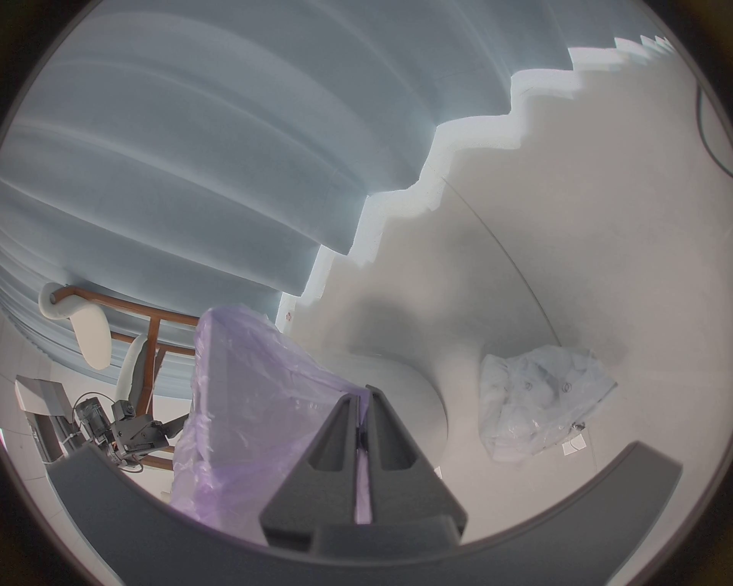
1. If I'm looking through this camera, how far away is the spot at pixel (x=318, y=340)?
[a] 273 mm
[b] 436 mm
[b] 436 mm
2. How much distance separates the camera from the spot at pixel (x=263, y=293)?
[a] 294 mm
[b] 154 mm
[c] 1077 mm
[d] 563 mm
[d] 563 mm
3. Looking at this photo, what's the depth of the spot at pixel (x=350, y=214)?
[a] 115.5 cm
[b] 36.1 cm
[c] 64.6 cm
[b] 36.1 cm
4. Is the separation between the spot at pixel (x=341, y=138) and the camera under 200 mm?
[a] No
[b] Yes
[a] No
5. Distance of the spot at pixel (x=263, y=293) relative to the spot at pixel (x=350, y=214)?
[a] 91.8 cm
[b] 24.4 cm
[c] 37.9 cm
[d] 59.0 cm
[c] 37.9 cm
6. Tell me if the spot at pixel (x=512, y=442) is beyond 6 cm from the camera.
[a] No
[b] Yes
[b] Yes
